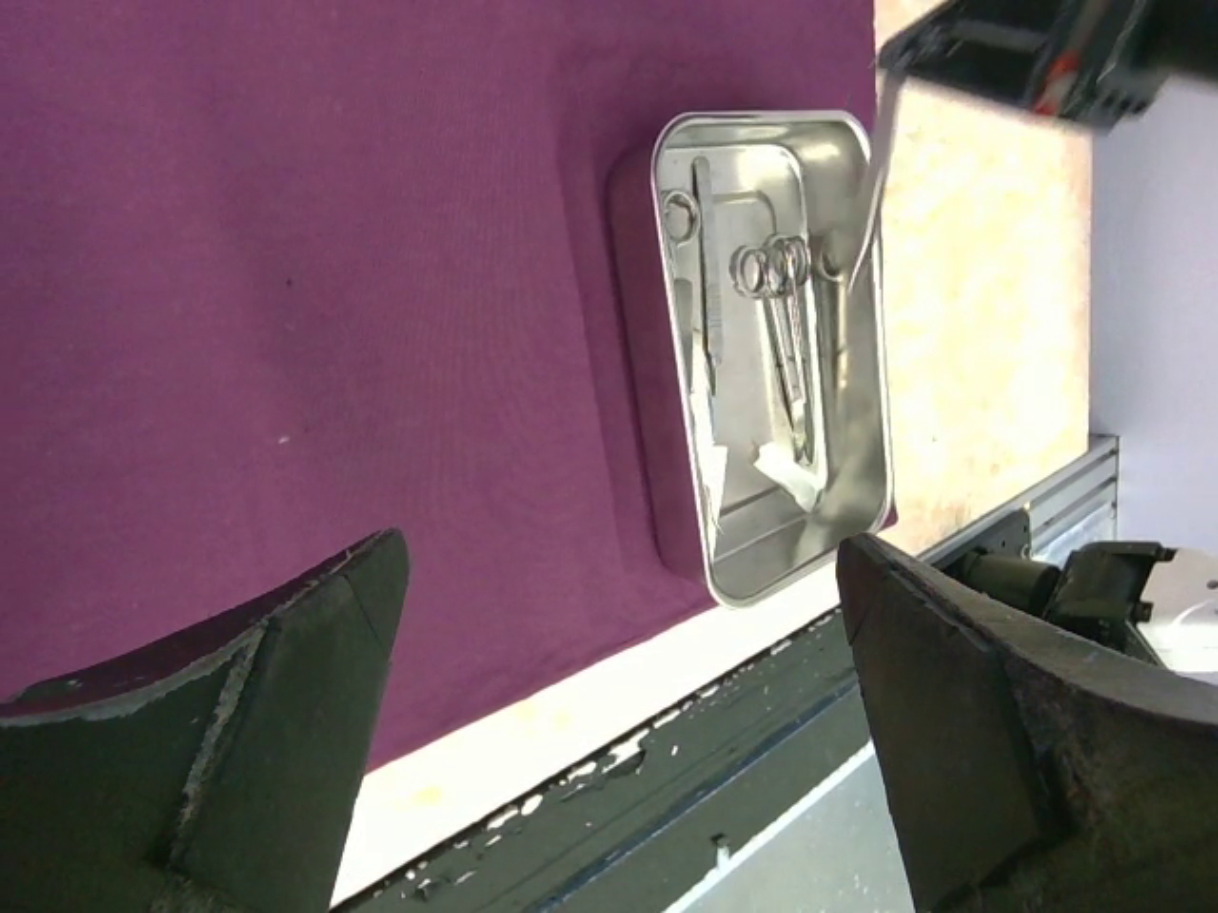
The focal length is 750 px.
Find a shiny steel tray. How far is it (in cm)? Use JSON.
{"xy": [758, 360], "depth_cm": 42.8}
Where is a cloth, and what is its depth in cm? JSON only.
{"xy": [311, 305], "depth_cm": 27.9}
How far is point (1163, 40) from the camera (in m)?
0.25
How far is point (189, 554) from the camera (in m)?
0.26
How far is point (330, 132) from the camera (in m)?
0.28
